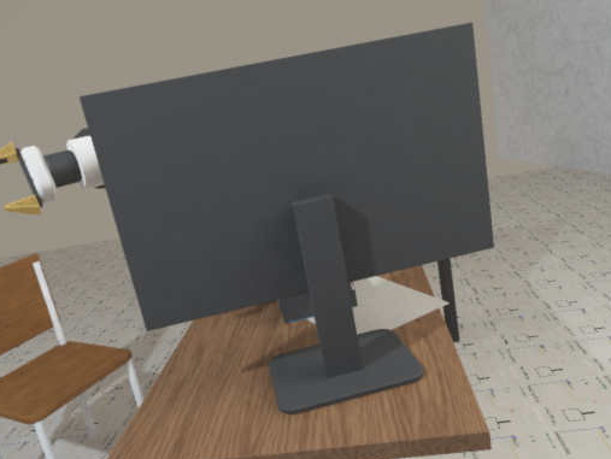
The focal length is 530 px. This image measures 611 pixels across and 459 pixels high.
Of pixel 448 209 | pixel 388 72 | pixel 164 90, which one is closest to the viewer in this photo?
pixel 164 90

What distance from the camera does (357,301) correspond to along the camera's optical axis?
107.6 centimetres

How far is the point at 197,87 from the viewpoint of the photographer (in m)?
0.699

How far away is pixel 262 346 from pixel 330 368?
20.4cm

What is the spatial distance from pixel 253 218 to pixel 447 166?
0.294 meters

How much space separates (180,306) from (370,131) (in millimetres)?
368

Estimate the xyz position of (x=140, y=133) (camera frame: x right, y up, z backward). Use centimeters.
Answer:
(-21.7, 12.7, -69.9)

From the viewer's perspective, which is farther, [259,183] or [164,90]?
[259,183]

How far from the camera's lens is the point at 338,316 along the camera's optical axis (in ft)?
2.563

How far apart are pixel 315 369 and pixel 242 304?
0.162 m

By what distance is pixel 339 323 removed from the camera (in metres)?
0.784

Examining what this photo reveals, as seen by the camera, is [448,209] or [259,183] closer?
[259,183]

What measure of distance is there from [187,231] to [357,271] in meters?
0.256

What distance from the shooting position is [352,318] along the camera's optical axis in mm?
786

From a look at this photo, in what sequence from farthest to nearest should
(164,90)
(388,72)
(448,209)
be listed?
(448,209), (388,72), (164,90)

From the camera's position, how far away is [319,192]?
76.1 centimetres

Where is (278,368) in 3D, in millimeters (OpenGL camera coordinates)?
(-43, -223, -858)

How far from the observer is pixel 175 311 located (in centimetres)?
76.3

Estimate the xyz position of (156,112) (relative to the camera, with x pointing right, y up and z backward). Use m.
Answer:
(-0.196, 0.153, -0.697)

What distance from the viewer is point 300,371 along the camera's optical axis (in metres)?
0.835

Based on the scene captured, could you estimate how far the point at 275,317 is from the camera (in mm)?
1078

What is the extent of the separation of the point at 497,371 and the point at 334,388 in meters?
1.698
